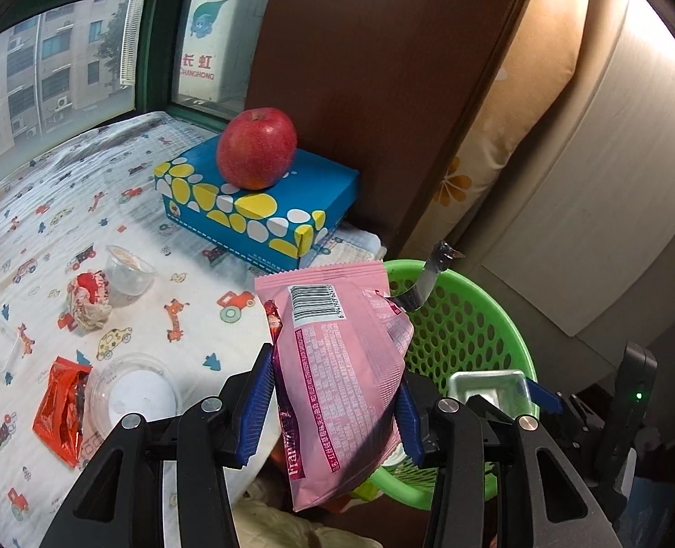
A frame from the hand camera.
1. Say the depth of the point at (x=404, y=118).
29.2 centimetres.
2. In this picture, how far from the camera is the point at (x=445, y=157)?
31.8 centimetres.
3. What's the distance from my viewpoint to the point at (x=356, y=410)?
9.1 centimetres.
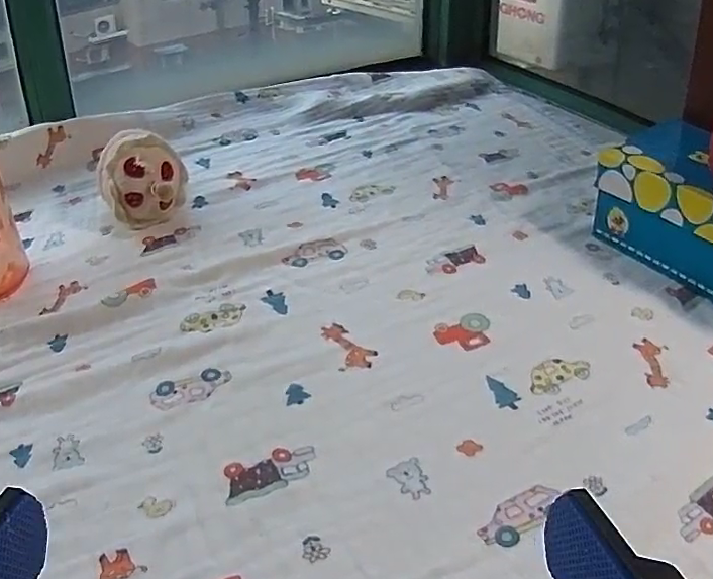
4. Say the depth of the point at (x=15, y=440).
34.6 centimetres.
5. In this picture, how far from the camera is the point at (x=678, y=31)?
112.3 centimetres.
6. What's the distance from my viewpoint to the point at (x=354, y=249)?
52.7 centimetres.
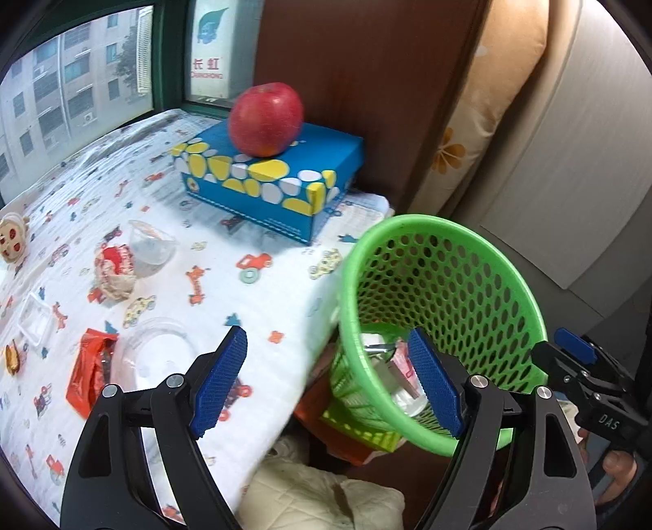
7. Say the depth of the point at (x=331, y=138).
30.7 centimetres.
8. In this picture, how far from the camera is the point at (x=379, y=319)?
43.2 centimetres.
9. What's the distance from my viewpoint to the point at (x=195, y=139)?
28.2 centimetres.
